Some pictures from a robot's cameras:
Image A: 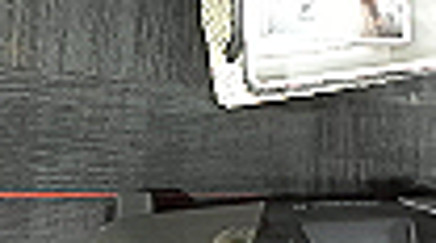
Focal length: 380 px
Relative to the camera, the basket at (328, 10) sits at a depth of sixty-one centimetres.
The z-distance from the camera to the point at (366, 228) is fifty centimetres.
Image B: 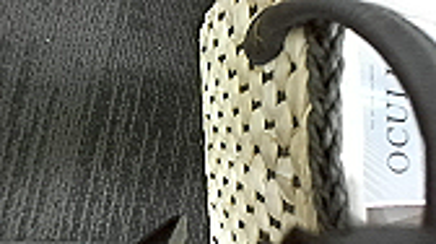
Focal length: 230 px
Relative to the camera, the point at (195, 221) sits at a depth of twenty-five centimetres.
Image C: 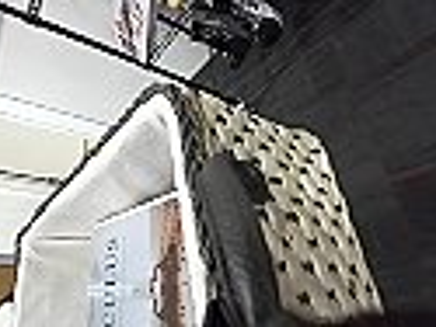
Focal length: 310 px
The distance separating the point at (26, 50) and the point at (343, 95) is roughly one hundred fifty-five centimetres.
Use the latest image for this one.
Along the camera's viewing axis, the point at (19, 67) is one hundred sixty centimetres out.
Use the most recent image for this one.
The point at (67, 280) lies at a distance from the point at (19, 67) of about one hundred sixty-four centimetres.
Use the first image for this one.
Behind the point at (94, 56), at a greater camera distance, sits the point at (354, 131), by thirteen centimetres.
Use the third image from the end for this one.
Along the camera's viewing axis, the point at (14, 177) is fifty-nine centimetres out.
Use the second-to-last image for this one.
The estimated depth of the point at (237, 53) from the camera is eighteen centimetres.
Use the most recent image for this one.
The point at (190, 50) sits one hundred seventy-two centimetres from the camera.
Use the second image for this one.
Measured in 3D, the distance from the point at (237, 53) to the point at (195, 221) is eighteen centimetres.
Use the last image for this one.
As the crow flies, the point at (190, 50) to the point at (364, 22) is ninety centimetres.
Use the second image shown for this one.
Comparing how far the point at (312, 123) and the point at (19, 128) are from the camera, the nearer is the point at (312, 123).
